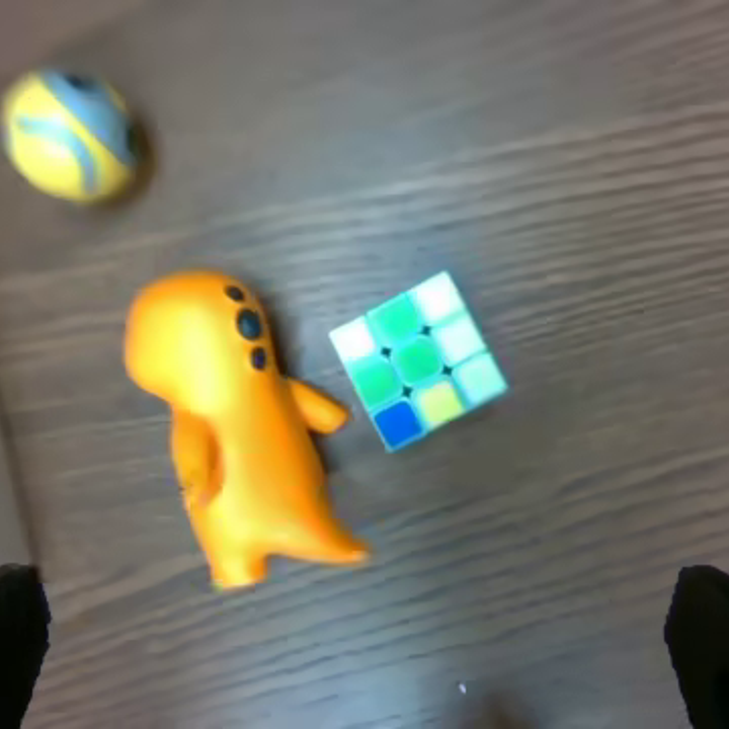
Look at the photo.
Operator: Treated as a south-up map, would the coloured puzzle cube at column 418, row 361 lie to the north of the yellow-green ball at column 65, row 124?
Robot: Yes.
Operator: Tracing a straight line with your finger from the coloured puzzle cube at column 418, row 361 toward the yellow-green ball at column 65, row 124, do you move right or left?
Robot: Left.
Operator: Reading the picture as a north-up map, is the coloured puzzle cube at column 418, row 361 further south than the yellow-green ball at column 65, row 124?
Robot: Yes.
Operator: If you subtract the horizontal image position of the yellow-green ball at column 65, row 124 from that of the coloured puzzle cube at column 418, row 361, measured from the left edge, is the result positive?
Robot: Yes.
